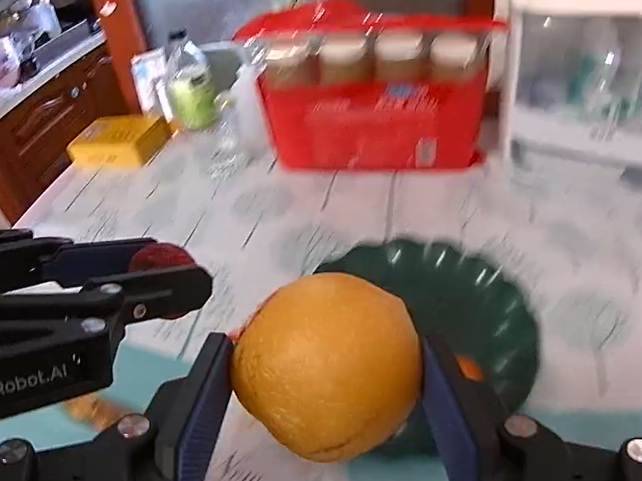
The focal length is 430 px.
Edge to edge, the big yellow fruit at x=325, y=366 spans 5.0cm.
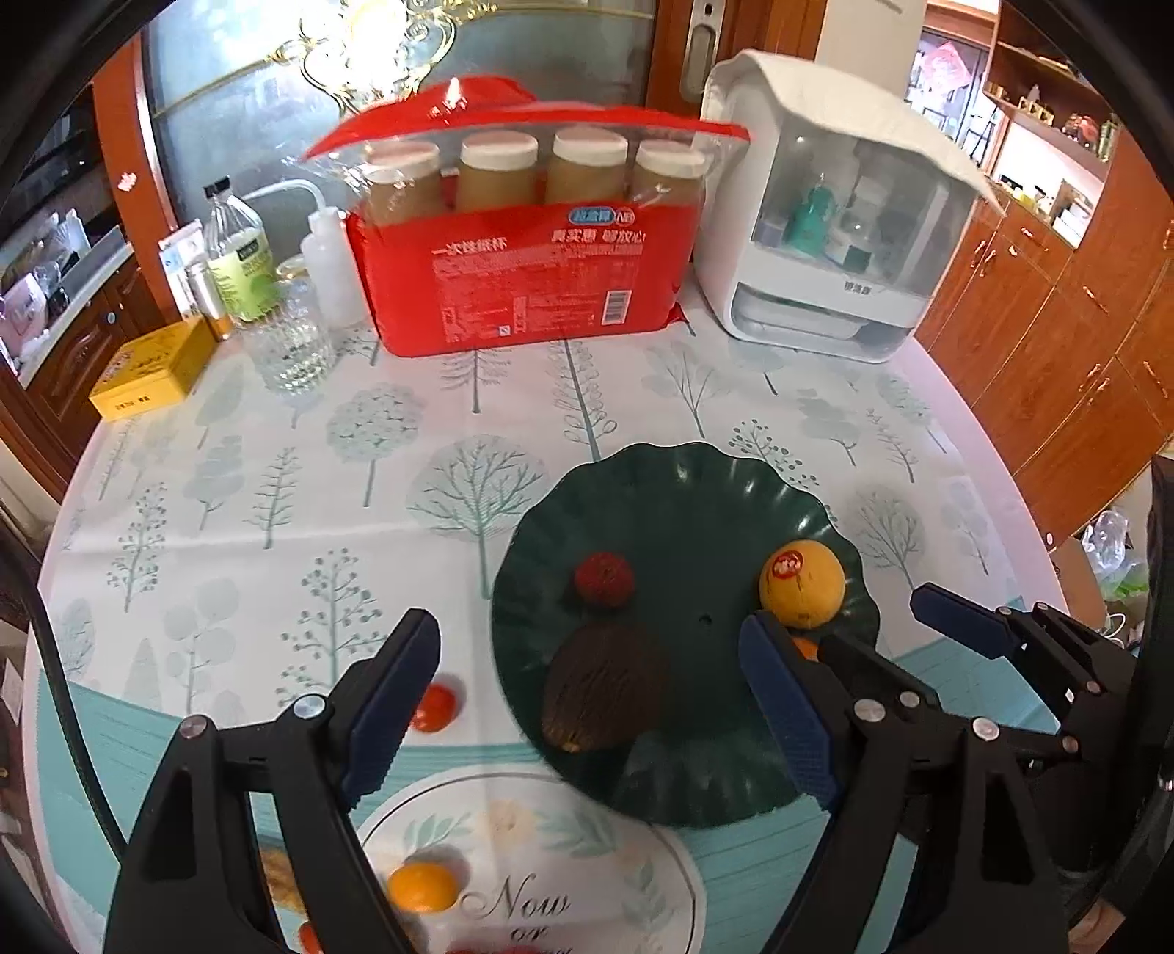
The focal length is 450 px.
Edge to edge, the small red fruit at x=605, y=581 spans 3.5cm.
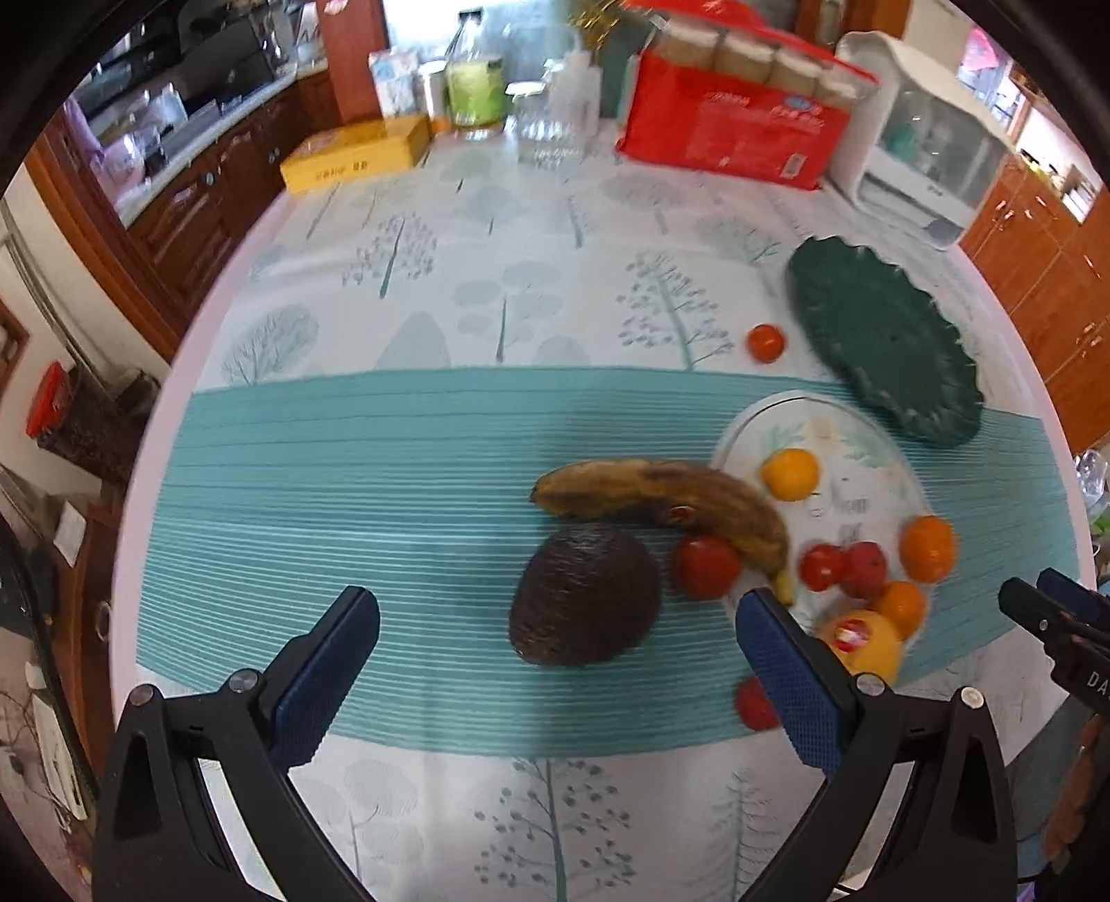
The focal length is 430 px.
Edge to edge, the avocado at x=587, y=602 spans 6.2cm.
